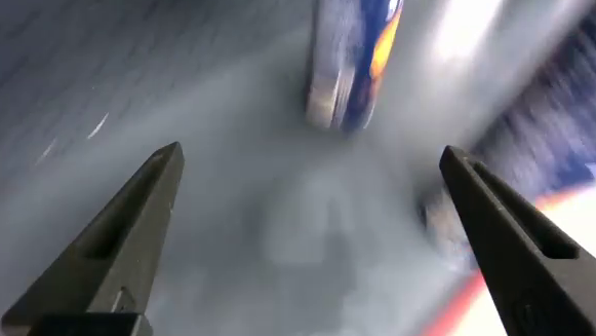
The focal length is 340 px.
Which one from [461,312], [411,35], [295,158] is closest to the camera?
[461,312]

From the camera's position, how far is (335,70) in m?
0.27

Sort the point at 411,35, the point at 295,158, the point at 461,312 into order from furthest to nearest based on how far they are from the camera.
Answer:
the point at 411,35, the point at 295,158, the point at 461,312

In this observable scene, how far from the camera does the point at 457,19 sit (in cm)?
40.7

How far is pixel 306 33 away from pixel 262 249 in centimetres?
26.5

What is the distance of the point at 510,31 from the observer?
0.39 meters

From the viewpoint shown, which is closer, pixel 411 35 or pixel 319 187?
pixel 319 187

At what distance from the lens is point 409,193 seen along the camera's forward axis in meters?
0.28

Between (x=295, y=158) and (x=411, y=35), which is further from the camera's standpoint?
(x=411, y=35)

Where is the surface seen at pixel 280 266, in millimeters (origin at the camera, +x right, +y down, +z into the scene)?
(-13, 73, 242)

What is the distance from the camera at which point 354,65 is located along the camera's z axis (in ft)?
0.84

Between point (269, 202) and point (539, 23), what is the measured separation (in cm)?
39.3

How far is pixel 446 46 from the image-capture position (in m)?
0.38

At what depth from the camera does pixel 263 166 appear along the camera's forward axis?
290 millimetres

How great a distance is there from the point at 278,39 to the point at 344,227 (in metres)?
0.24

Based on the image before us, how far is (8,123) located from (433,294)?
0.34 m

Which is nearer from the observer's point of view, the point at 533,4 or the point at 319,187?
the point at 319,187

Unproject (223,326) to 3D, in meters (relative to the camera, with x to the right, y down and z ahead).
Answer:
(-0.050, 0.107, 0.220)

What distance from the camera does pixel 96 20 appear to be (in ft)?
0.80

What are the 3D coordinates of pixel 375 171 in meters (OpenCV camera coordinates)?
(0.068, 0.003, 0.287)

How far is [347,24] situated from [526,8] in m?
0.33

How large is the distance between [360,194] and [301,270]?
0.08 metres

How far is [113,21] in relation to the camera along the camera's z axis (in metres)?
0.25
